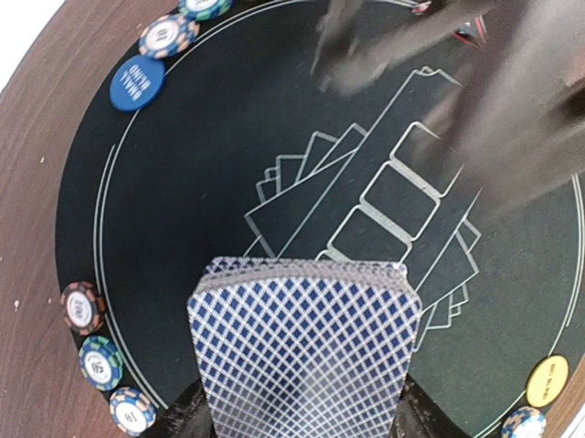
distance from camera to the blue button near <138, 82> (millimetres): 192
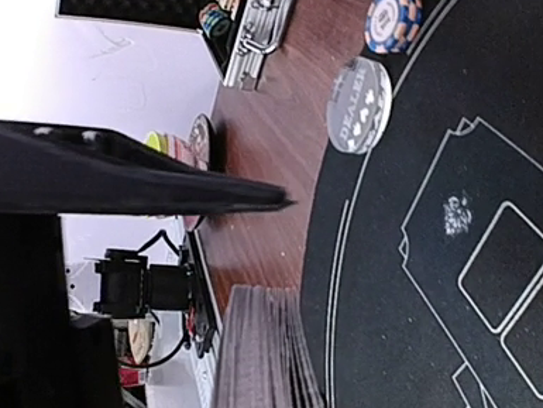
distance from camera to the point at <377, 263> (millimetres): 264
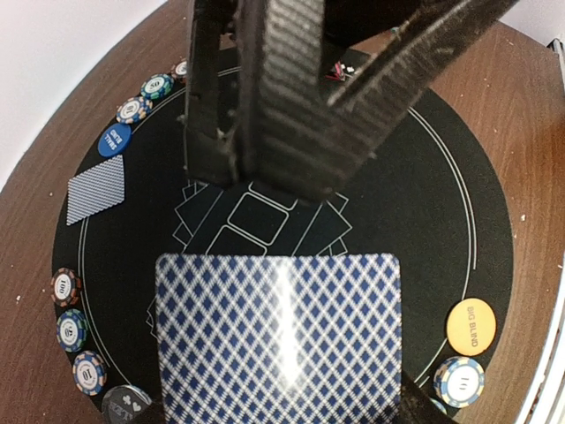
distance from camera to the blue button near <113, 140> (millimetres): 300
